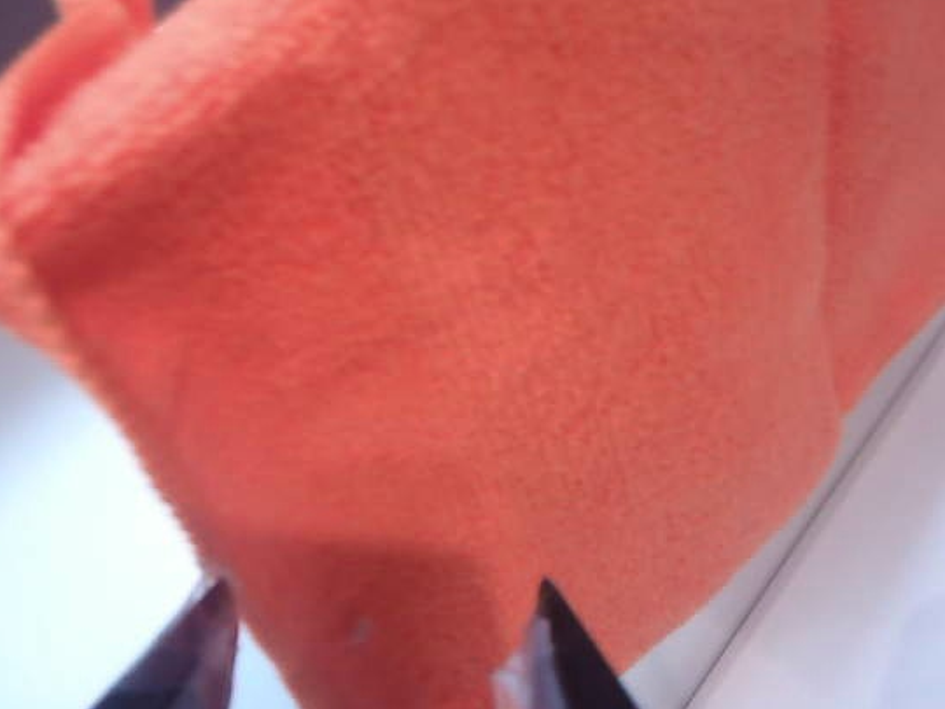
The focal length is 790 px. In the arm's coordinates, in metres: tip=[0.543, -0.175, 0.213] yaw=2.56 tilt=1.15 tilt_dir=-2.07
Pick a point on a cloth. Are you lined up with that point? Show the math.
Cloth: at (461, 256)
Where the gripper would land if lowered straight down: (425, 668)
Error right in the picture ≈ 0.012 m
Error up in the picture ≈ 0.039 m
Picture right, in the arm's axes = (cos(yaw), sin(yaw)) = (cos(2.56), sin(2.56)) = (-0.836, 0.549)
Picture up, in the arm's axes = (-sin(yaw), cos(yaw)) = (-0.549, -0.836)
Move = error right * picture right + error up * picture up = 0.012 * (-0.836, 0.549) + 0.039 * (-0.549, -0.836) = (-0.031, -0.026) m
New position = tip + move = (0.543, -0.175) + (-0.031, -0.026) = (0.512, -0.201) m
Distance to move = sqrt((-0.031)^2 + (-0.026)^2) = 0.040 m
Lined up (within 0.02 m)? 0.040 >= 0.02, so no
